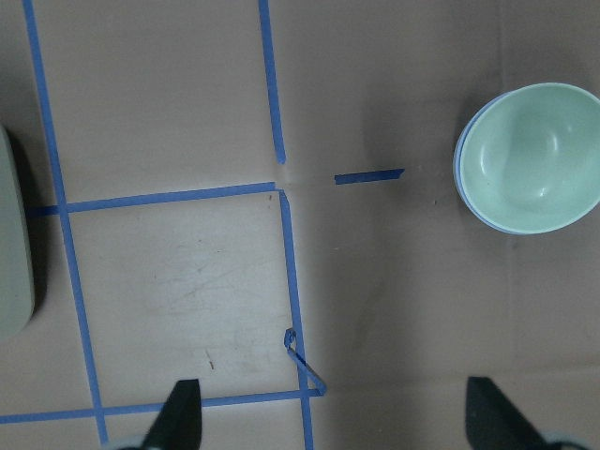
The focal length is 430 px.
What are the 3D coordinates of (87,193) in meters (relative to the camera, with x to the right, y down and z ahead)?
(-0.228, -0.035, 0.462)

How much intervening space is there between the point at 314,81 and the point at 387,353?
12.00 inches

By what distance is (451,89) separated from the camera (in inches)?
17.51

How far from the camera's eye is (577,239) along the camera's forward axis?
46.6 cm

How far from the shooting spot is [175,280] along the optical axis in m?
0.474

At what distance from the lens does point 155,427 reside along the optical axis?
4.50 inches

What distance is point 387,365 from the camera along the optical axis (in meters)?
0.487

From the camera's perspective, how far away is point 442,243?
467mm

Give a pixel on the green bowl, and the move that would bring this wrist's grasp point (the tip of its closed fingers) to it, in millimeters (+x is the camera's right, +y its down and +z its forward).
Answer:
[533,154], offset (219, -130, 275)

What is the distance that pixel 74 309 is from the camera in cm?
48.0

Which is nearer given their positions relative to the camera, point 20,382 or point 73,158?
point 73,158

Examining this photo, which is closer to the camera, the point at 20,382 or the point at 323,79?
the point at 323,79

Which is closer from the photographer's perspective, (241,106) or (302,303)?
(241,106)

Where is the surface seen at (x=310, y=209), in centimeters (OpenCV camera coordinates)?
(0.9, -1.8, 46.2)

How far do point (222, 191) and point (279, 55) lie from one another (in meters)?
0.151

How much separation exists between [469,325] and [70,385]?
0.453m

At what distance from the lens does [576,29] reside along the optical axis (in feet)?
1.427

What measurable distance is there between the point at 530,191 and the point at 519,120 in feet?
0.238
